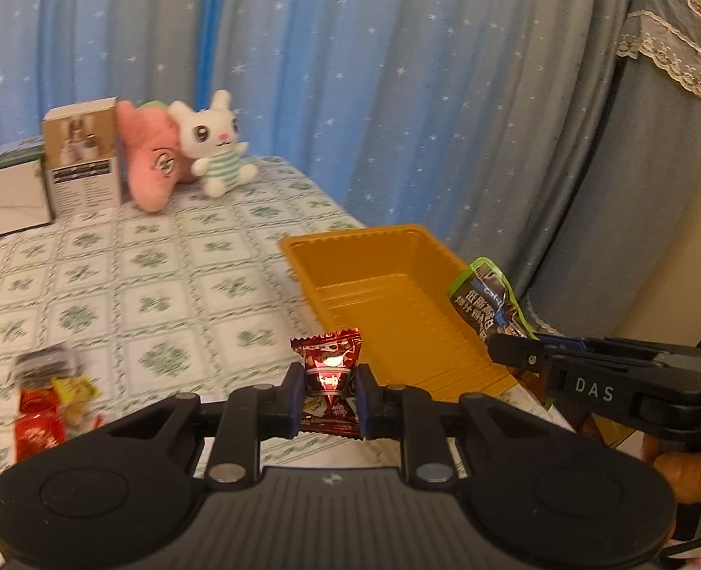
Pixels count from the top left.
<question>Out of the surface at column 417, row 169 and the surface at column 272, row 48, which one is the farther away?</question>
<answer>surface at column 417, row 169</answer>
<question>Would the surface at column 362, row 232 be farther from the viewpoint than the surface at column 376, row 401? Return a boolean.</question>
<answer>True</answer>
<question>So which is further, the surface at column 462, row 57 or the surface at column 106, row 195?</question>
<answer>surface at column 462, row 57</answer>
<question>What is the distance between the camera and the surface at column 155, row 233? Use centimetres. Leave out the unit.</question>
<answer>47.1</answer>
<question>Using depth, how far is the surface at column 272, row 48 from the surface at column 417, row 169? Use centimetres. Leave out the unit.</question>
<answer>55.0</answer>
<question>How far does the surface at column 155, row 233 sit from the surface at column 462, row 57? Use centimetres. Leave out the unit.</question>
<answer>88.5</answer>
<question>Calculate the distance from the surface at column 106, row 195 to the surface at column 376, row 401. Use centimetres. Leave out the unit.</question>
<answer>61.3</answer>
